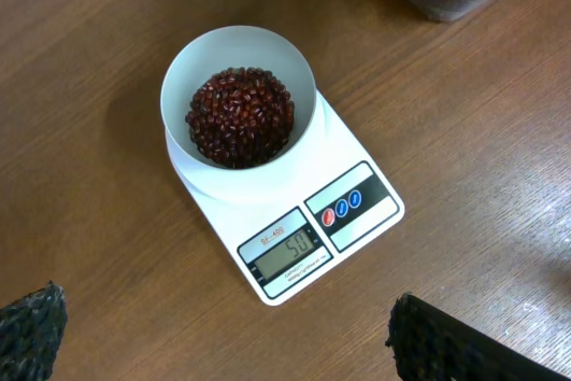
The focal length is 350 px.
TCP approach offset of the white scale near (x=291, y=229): 19.1 centimetres
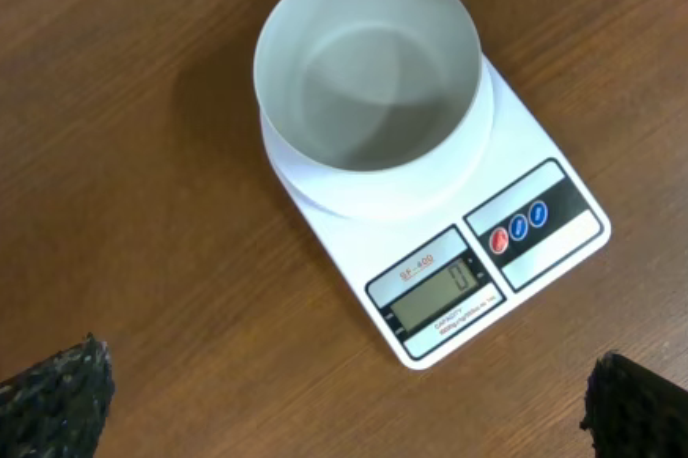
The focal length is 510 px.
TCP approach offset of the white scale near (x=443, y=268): 18.9 centimetres
